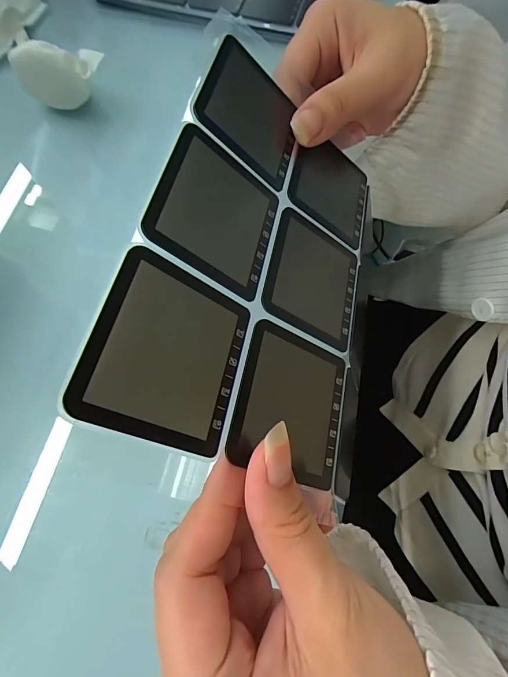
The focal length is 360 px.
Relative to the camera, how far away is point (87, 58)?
0.28 meters

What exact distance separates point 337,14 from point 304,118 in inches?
2.42

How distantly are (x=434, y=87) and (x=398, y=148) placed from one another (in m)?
0.03

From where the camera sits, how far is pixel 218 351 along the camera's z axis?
0.420 feet

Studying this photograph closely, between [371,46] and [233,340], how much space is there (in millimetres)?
167

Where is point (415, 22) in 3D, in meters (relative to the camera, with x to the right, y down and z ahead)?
(0.081, -0.159, 0.177)

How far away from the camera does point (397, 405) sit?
346 mm

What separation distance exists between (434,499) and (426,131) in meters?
0.27

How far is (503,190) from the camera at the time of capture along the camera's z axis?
25.4 cm

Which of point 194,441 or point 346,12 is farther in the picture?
point 346,12

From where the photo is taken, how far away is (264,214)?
15.6 cm

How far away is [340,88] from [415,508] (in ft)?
1.02

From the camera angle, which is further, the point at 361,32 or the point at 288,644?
the point at 361,32

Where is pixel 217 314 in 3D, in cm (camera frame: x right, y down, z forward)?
(-1.3, -0.9, 13.1)

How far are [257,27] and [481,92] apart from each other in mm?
232

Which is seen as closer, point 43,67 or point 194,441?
point 194,441

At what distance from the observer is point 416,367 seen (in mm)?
346

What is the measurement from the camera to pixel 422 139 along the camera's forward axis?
210mm

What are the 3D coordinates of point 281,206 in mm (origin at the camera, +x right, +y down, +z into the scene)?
(12, -60, 163)

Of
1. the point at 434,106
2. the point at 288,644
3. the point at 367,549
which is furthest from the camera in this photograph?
the point at 434,106

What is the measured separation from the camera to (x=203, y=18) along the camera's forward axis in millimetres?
333

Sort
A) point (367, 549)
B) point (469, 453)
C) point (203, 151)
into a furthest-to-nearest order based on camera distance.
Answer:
point (469, 453) → point (367, 549) → point (203, 151)

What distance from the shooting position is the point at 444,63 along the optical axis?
0.18 metres
